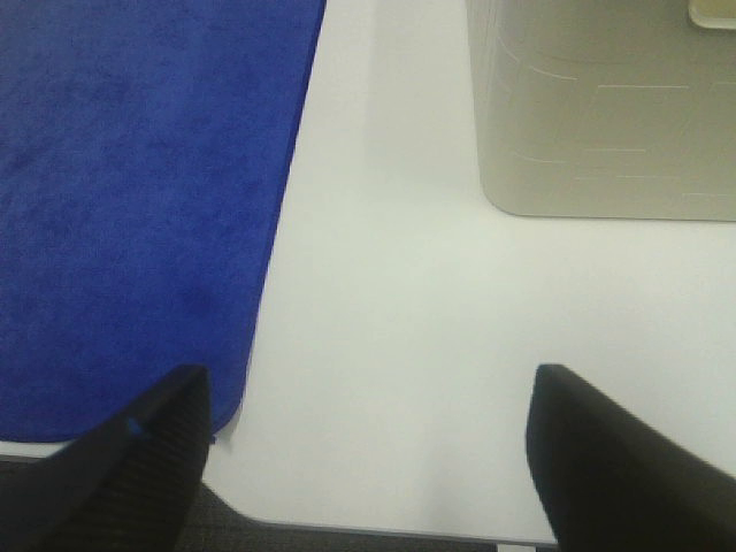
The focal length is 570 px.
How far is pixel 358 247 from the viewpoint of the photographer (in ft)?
1.304

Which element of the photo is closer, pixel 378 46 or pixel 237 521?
pixel 237 521

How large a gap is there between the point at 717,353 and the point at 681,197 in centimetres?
10.2

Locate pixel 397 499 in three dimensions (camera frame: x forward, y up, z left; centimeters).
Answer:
(31.0, -13.1, -1.6)

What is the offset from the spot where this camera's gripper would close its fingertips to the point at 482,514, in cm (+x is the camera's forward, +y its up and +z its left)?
(18.5, -10.5, -6.0)

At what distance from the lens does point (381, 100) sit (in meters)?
0.474

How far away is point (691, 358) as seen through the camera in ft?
1.147

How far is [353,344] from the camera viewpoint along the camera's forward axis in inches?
14.12

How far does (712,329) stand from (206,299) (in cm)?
32.0

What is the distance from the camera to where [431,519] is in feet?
1.000

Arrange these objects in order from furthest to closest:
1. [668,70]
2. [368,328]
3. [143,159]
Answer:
1. [143,159]
2. [368,328]
3. [668,70]

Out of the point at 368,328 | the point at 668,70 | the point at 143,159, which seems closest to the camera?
the point at 668,70

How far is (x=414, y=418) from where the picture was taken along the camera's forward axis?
33.4 cm

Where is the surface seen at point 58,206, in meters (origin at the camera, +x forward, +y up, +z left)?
(0.420, 0.036, 0.224)

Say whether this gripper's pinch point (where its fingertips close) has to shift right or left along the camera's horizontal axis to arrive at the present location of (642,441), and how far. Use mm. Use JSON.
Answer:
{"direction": "right", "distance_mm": 41}

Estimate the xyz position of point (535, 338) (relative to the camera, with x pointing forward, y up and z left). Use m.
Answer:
(0.359, -0.051, -0.104)

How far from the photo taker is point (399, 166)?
0.436 metres

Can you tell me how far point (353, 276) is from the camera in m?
0.385

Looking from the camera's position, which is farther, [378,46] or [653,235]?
[378,46]

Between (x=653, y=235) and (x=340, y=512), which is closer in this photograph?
(x=340, y=512)

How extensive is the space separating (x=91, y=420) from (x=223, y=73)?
0.980ft

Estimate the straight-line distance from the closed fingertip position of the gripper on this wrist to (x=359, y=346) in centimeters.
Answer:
23.9

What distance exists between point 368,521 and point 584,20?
0.271 m

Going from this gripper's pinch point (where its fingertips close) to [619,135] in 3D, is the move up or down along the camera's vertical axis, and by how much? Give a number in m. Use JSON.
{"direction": "up", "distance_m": 0.101}

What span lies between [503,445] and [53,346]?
27.8cm

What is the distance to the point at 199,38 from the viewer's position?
51.7 centimetres

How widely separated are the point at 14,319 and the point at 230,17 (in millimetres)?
321
